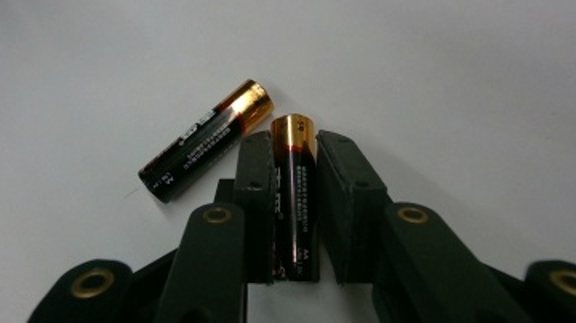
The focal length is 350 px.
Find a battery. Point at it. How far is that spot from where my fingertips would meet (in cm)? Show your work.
Where the fingertips would meet: pixel (292, 159), depth ≈ 11.2 cm
Battery: pixel (170, 173), depth ≈ 10.7 cm
Ahead = object depth − fingertip depth = 10.7 − 11.2 = -0.5 cm
Right of the fingertips ≈ -3.8 cm
Down from the fingertips ≈ 0.4 cm
Straight-line distance = √(ahead² + right² + down²) = √((-0.5)² + (-3.8)² + 0.4²) = 3.9 cm
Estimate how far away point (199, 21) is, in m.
0.149
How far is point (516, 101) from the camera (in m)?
0.112
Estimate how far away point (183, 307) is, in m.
0.048
